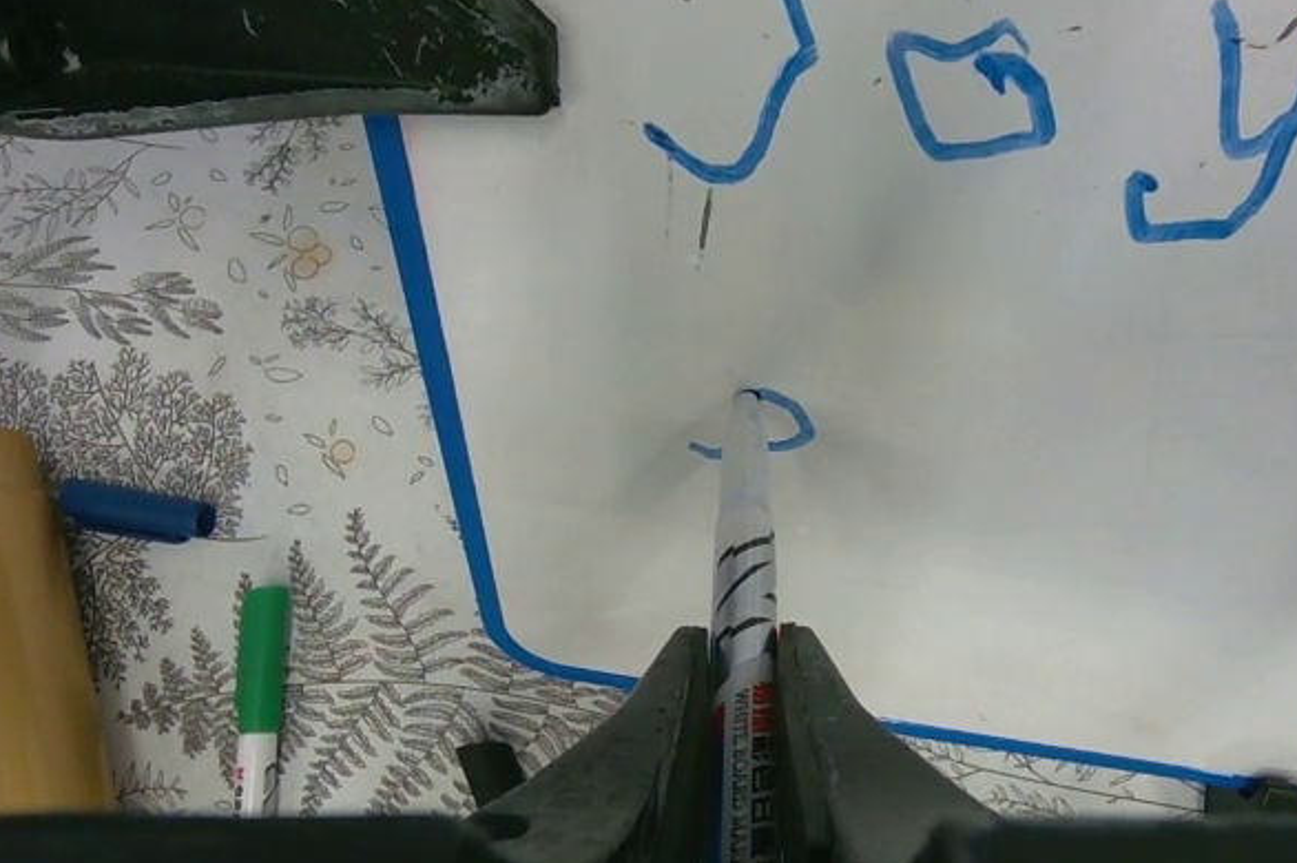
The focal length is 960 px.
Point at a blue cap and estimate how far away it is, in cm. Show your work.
Pixel: (129, 512)
Edge pixels: (59, 500), (214, 528)
Span in pixels = sqrt((214 - 59)**2 + (528 - 500)**2) = 158 px
Real span ~ 4.4 cm
Depth = focal length * real span / span in pixels = 960 * 4.4 / 158 = 26.7 cm
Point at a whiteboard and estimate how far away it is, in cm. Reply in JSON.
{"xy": [1205, 328], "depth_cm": 15.3}
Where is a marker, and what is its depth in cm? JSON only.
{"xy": [266, 600], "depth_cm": 27.6}
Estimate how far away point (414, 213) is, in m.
0.16
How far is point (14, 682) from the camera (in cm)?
25.1
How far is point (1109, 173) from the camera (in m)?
0.14
